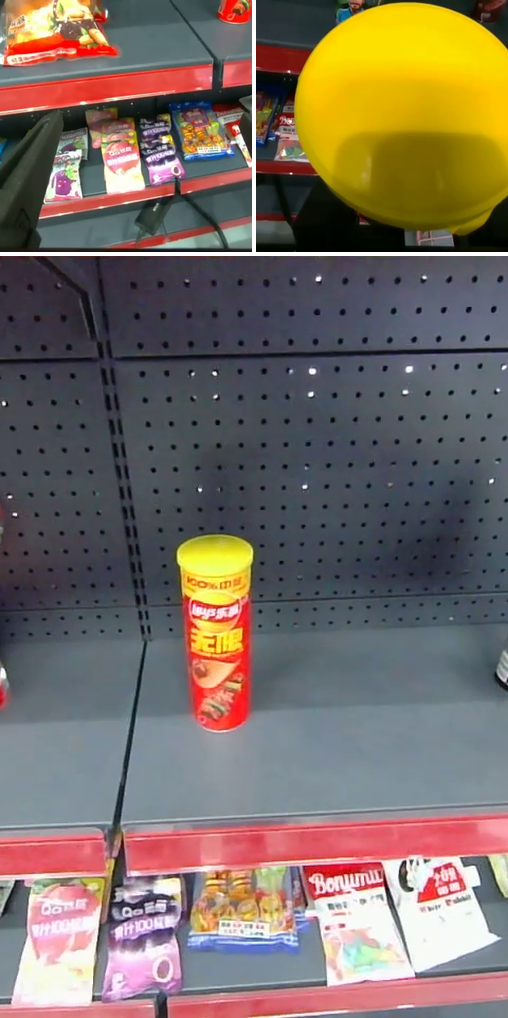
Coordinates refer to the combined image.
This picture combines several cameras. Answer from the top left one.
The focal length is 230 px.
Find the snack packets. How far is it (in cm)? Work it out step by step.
Position in the image: (143, 151)
Edge pixels: (140, 154), (174, 144)
Size in pixels = √((174 − 140)² + (154 − 144)²) = 35 px
True size ≈ 11.4 cm
Depth = focal length × true size / size in pixels = 230 × 11.4 / 35 = 74.9 cm
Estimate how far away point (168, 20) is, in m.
0.46
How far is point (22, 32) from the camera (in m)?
0.35
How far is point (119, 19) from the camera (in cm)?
46.5
